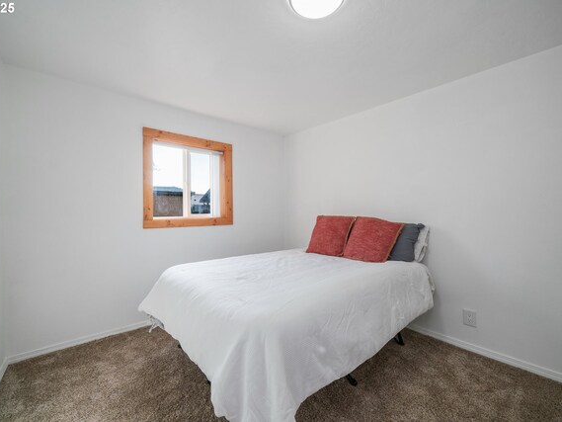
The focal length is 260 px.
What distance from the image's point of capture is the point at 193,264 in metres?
2.18

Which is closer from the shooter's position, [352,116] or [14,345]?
[14,345]

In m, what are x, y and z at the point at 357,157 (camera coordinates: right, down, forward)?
(0.91, -0.63, 3.03)

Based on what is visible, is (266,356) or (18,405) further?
(18,405)

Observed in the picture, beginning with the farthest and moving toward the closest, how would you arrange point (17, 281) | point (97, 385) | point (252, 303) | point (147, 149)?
point (147, 149), point (17, 281), point (97, 385), point (252, 303)

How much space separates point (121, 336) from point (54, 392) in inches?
30.0

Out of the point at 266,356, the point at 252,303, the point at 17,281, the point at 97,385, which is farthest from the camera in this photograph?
the point at 17,281

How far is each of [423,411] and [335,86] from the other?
2.51m

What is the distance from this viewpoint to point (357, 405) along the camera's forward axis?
154 cm

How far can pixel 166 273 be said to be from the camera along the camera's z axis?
6.69ft

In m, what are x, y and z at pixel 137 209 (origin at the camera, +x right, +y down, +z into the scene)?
(-1.47, -0.02, 2.65)

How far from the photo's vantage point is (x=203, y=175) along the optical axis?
11.1 ft

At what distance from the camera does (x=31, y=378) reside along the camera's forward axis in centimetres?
185

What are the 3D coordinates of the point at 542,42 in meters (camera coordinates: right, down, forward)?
(1.81, -1.17, 1.73)

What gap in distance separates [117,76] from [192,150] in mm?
1081

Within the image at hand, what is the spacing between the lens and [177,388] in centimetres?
171

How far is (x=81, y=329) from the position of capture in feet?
7.68

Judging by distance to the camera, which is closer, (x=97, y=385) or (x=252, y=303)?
(x=252, y=303)

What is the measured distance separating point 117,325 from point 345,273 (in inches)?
89.2

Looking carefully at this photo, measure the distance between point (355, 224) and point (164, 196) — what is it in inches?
86.2

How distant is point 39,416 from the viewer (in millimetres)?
1507

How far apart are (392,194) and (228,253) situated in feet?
6.92

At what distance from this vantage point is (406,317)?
6.28 ft
